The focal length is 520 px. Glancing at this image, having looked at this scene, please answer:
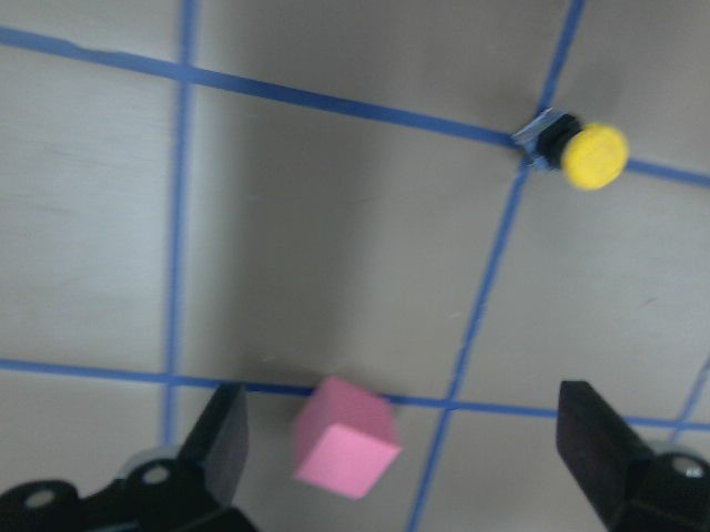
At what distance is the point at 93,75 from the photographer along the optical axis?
1.048 ft

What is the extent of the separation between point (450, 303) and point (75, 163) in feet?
0.947

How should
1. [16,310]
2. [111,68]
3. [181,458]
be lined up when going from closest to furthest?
[181,458], [111,68], [16,310]

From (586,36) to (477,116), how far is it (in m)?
0.087

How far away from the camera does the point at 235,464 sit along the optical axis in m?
0.132

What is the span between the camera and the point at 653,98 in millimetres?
370

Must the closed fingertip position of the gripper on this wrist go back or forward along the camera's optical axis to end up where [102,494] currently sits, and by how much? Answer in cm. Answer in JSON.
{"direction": "back", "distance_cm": 5.8}

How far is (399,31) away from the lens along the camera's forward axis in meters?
0.330

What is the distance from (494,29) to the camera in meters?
0.337

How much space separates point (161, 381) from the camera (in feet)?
1.370

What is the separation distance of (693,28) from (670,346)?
0.879 feet

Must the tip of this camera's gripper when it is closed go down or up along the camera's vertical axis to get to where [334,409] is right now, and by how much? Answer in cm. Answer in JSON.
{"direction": "down", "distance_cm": 7.4}

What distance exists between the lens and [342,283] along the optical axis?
40.1 cm

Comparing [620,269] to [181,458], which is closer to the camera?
[181,458]

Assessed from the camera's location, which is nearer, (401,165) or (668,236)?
(401,165)

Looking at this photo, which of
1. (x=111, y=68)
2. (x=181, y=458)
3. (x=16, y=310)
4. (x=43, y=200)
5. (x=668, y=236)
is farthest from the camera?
(x=668, y=236)

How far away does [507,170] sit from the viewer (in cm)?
37.9

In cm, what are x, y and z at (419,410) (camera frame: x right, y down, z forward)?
(5.0, 13.0, 46.2)

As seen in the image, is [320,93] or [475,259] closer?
[320,93]

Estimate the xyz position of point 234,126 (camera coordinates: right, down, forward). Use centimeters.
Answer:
(-8.6, -9.1, 34.3)

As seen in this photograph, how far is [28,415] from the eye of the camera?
416 mm

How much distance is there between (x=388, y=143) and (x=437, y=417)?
0.826ft

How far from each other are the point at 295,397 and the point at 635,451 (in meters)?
0.360

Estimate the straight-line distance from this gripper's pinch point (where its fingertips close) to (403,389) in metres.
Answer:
0.301

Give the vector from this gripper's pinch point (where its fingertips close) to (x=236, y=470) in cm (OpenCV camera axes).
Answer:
(-4.4, 1.4, -2.6)

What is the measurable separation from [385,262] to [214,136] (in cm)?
15.2

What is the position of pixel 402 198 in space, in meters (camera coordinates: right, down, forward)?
(0.028, -0.048, 0.378)
